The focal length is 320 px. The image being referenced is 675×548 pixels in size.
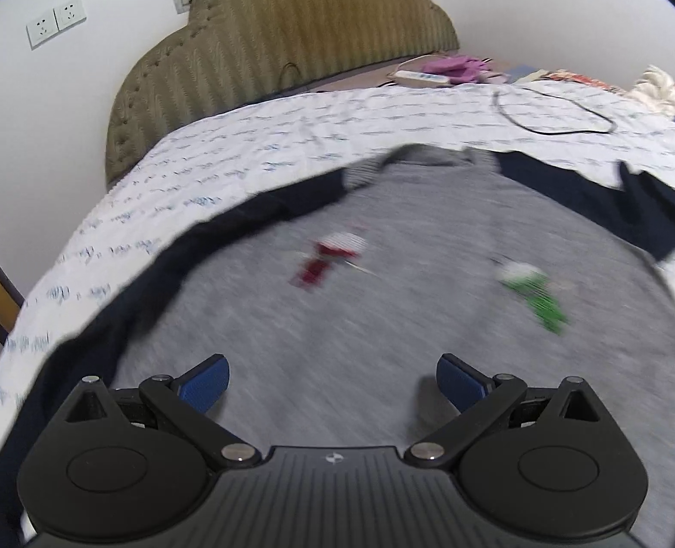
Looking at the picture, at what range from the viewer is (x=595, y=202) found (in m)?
0.247

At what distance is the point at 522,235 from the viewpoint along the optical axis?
232 mm

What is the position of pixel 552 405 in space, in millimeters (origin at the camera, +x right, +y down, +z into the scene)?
(60, 37, 70)

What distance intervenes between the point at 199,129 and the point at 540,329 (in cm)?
75.3

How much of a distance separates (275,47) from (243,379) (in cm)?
107.7

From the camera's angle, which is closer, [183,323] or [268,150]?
[183,323]

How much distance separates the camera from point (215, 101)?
81.3cm

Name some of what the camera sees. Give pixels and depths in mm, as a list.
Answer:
- white power strip [423, 78]: 871 mm
- white printed bedspread [273, 136]: 530 mm
- olive padded headboard [273, 50]: 865 mm
- grey knit sweater [337, 317]: 208 mm

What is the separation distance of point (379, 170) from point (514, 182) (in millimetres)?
154

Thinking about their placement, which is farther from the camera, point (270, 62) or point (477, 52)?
point (477, 52)

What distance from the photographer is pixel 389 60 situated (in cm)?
127.2

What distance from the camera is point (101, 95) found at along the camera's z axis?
588 millimetres

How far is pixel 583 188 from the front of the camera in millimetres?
267

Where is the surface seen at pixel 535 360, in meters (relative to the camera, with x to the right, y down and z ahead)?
(0.118, 0.051, 0.161)

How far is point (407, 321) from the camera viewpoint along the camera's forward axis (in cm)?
19.8

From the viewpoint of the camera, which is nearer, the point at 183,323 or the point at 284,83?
the point at 183,323

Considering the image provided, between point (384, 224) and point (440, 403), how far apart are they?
0.530 ft

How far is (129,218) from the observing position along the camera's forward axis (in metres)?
0.365
